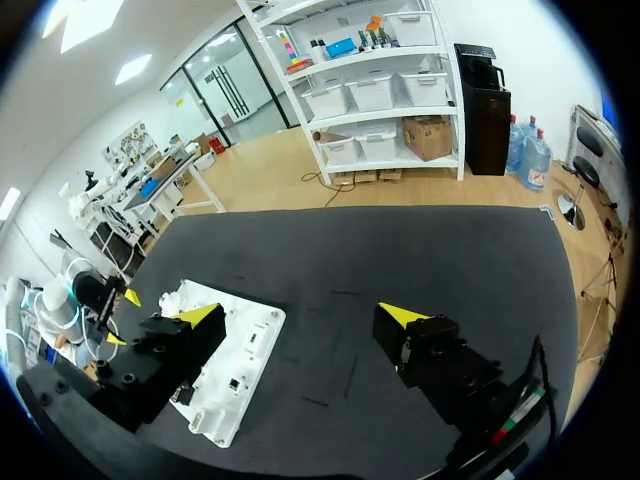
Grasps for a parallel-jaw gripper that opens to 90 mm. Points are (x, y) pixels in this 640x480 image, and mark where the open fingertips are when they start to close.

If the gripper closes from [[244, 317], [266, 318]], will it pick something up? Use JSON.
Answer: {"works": false, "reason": "misses"}

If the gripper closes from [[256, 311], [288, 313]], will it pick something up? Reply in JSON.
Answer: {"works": false, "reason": "misses"}

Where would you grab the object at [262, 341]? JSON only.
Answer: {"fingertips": [[246, 340], [282, 340]]}

